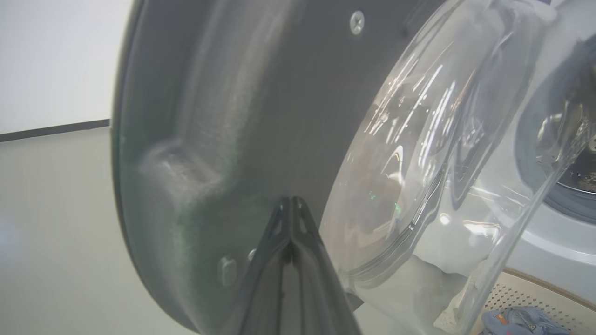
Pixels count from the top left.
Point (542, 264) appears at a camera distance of 44.0 cm.
